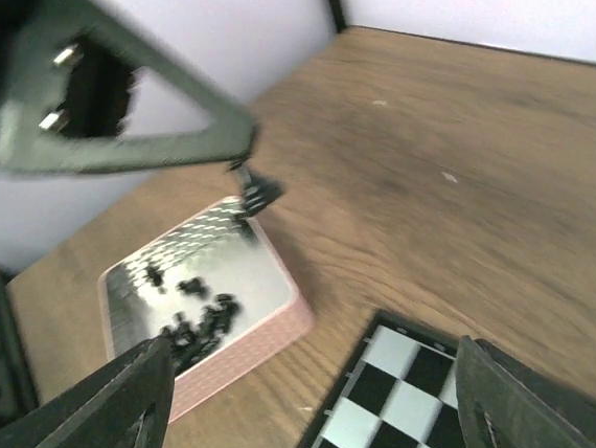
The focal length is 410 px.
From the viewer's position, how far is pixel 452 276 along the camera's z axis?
36.3cm

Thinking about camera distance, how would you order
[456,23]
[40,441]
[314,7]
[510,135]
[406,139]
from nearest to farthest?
[40,441] < [510,135] < [406,139] < [456,23] < [314,7]

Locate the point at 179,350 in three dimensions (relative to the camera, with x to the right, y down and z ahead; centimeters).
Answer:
(-11.4, 12.1, 39.6)

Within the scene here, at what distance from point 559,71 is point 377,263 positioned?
13.72 inches

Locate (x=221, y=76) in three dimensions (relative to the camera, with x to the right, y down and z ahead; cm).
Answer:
(-13.4, -25.7, 71.0)

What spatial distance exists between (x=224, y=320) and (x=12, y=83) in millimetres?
310

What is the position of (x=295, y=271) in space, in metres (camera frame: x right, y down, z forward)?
(-0.003, 0.049, 0.425)

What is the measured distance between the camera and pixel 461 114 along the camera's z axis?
0.499 meters

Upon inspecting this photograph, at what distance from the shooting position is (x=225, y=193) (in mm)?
548

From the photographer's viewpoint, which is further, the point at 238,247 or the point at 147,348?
the point at 238,247

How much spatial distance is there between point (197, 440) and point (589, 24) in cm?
62.3

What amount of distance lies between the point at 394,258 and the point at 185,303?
0.742ft

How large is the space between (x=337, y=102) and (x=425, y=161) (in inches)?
7.77

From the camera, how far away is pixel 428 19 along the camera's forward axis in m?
0.648

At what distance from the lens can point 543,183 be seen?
1.296 feet

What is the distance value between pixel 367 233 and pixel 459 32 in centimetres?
40.5

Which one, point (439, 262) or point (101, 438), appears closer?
point (101, 438)

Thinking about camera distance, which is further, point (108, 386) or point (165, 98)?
point (165, 98)

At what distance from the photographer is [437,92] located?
543 mm

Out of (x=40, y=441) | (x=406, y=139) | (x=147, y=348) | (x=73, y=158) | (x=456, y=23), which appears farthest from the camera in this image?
(x=456, y=23)

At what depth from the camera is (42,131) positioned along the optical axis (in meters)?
0.131

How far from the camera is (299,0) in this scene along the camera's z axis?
74.1 centimetres

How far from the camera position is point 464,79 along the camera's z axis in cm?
54.2
